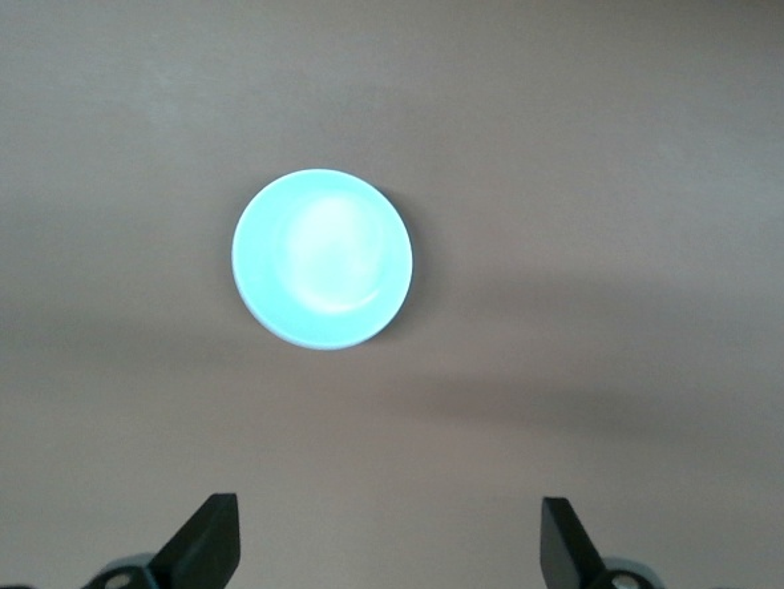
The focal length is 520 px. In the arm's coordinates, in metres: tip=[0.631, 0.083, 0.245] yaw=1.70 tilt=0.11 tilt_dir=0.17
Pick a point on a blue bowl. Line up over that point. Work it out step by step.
Blue bowl: pixel (320, 257)
Spot straight below the gripper: (409, 328)
Offset right in the image ≈ -0.064 m
Offset up in the image ≈ 0.057 m
Image right, in the arm's axes = (cos(yaw), sin(yaw)) = (cos(1.70), sin(1.70)) = (-0.129, 0.992)
Image up, in the arm's axes = (-sin(yaw), cos(yaw)) = (-0.992, -0.129)
Move = offset right × image right + offset up × image up = -0.064 × (-0.129, 0.992) + 0.057 × (-0.992, -0.129) = (-0.048, -0.071) m
New position = tip + move = (0.631, 0.083) + (-0.048, -0.071) = (0.583, 0.012) m
Length of the move = √((-0.048)² + (-0.071)²) = 0.086 m
Lined up before moving (within 0.02 m)? 0.086 ≥ 0.02, so no
